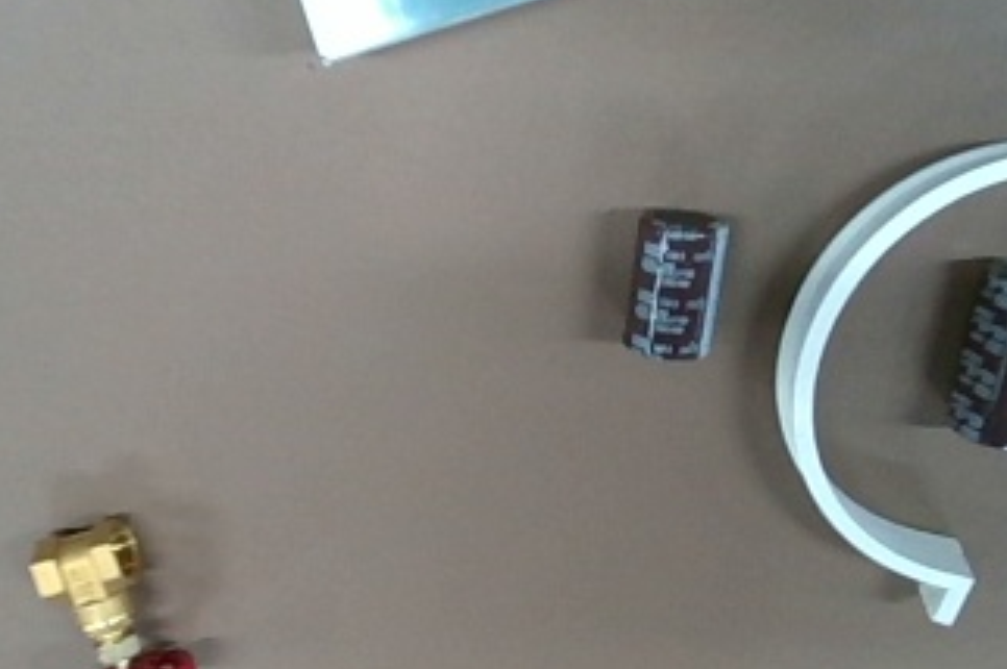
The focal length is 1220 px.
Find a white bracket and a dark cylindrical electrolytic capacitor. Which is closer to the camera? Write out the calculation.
White bracket: pixel (914, 554), depth ≈ 44.6 cm
Dark cylindrical electrolytic capacitor: pixel (680, 248), depth ≈ 39.5 cm
Comparison: 39.5 < 44.6
Closer to the camera: dark cylindrical electrolytic capacitor
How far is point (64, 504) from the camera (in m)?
0.472
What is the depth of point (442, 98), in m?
0.407
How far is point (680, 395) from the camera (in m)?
0.449
